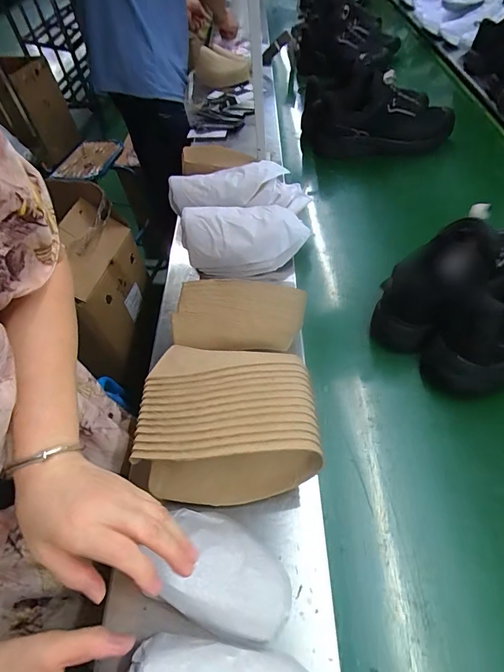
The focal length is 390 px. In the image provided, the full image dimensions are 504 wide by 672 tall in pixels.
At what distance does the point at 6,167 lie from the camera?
242 mm

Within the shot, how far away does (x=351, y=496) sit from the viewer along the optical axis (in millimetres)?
474

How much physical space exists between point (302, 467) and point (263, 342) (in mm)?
171

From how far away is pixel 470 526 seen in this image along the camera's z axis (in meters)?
0.45

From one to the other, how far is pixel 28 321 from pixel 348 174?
89.3cm

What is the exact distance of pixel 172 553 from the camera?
29.5cm

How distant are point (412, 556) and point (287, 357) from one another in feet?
0.86

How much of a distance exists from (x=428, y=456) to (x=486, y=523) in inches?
3.63

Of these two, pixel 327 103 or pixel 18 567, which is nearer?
pixel 18 567

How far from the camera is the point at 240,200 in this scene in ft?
2.24

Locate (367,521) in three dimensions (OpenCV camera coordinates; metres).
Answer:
(0.136, 0.219, 0.455)

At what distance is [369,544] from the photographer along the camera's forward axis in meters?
0.44

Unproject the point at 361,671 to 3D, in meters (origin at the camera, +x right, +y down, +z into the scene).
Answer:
(0.107, 0.330, 0.379)

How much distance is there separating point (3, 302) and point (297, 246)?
49.2 cm

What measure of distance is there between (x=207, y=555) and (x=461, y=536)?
0.29 metres

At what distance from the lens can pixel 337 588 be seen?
420 millimetres

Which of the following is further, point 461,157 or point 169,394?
point 461,157

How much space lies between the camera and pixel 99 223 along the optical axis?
1.13 m

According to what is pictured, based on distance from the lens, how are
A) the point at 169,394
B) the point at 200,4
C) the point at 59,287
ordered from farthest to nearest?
the point at 200,4, the point at 169,394, the point at 59,287

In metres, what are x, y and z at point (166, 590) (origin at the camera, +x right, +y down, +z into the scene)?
(-0.081, 0.240, 0.363)

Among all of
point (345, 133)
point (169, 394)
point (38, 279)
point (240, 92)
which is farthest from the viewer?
point (240, 92)

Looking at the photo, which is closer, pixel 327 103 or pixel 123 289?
pixel 327 103

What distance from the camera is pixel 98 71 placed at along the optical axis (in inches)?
52.50
